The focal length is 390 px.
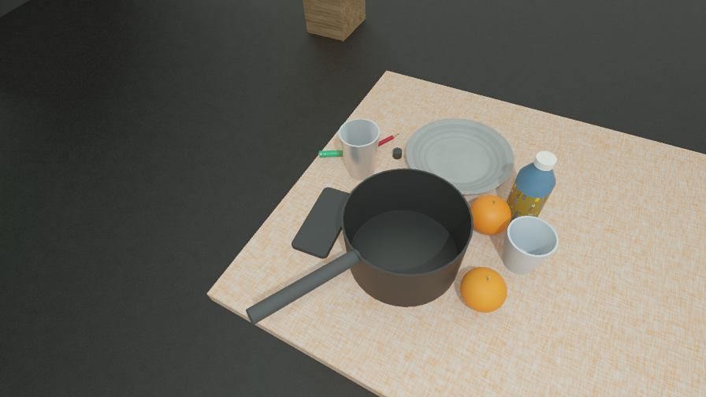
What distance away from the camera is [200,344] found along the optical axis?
1.275 m

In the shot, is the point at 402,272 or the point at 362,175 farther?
the point at 362,175

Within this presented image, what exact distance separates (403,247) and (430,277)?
5.76 inches

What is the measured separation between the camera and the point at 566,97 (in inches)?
75.83

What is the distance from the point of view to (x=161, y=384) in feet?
3.959

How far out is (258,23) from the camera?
8.365 ft

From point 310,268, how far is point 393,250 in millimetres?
148

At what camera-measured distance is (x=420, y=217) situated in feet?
2.386

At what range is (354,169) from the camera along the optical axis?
77.0cm

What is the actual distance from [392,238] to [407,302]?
131 millimetres

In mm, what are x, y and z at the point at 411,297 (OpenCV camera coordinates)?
(90, 151, 595)

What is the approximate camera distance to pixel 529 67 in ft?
6.867

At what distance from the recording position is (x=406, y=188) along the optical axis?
69.1 cm

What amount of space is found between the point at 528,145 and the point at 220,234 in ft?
3.846

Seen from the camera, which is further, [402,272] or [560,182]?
[560,182]

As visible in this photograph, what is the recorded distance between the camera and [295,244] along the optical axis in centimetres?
70.2

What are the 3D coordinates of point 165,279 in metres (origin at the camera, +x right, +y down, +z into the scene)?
(-0.687, 0.297, 1.430)

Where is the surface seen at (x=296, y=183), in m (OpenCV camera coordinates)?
(-0.116, -0.030, 0.801)

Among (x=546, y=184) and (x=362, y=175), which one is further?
(x=362, y=175)

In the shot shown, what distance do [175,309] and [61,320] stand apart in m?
0.398

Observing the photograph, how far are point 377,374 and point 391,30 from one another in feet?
7.401
